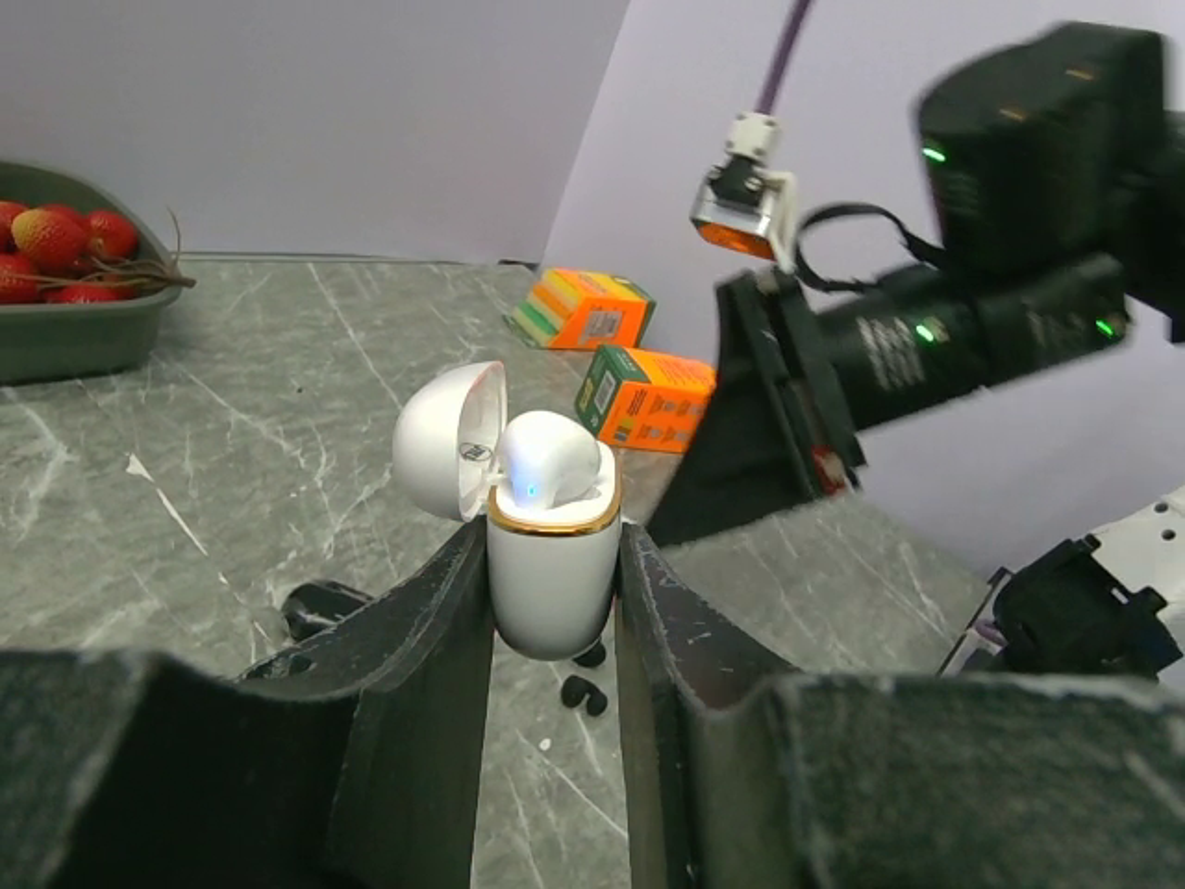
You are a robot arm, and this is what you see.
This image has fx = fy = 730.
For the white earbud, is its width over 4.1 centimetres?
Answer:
no
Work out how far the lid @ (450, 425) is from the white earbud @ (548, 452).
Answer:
2.2 centimetres
